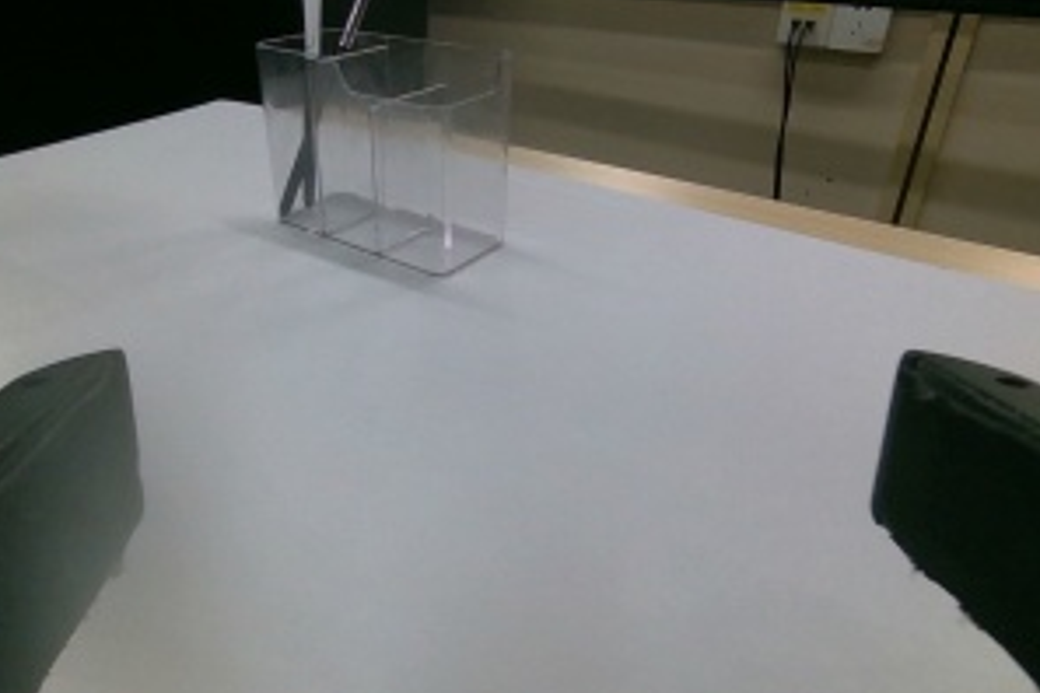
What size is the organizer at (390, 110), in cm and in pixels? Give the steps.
Real size ~ 12.0 cm
Edges: (376, 254), (385, 38)
Size in pixels = sqrt((385 - 376)**2 + (254 - 38)**2) = 216 px
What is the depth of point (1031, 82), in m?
1.175
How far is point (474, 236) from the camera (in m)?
0.389
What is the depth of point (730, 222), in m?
0.437
